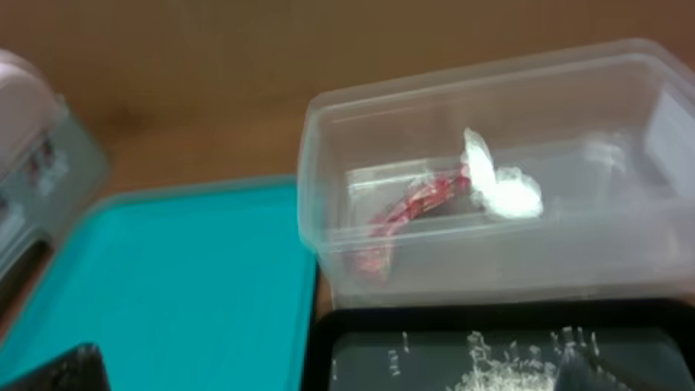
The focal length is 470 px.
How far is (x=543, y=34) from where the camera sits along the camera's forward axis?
578 millimetres

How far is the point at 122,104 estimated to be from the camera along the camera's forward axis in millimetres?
700

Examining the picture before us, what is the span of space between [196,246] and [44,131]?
0.255 m

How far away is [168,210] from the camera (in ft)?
1.809

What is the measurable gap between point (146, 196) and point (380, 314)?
0.378 metres

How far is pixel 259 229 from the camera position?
504mm

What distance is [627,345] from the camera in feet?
1.104

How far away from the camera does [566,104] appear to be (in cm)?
45.5

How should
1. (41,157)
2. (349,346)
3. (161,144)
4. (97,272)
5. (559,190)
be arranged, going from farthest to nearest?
(161,144)
(41,157)
(97,272)
(559,190)
(349,346)

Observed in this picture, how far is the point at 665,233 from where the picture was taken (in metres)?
0.328

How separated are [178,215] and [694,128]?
504mm

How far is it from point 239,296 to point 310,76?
33.0 centimetres

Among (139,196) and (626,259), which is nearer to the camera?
(626,259)

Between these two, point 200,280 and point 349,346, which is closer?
point 349,346

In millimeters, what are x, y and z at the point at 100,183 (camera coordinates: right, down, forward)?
(-343, -17, 637)

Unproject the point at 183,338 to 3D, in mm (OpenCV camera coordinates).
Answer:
(-148, 129, 416)

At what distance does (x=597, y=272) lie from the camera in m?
0.359
